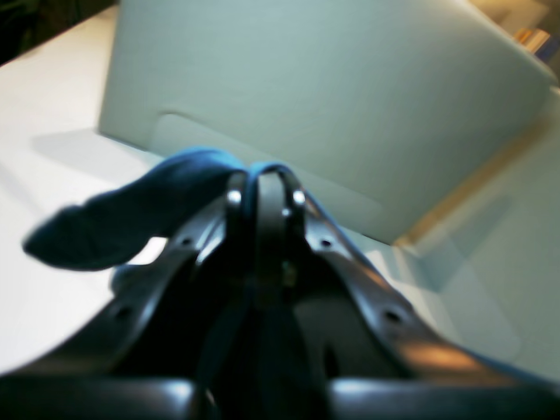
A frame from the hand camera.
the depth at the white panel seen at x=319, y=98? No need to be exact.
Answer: The camera is 61cm from the white panel seen at x=319, y=98.
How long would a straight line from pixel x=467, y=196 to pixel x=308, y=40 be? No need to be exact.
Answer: About 54cm.
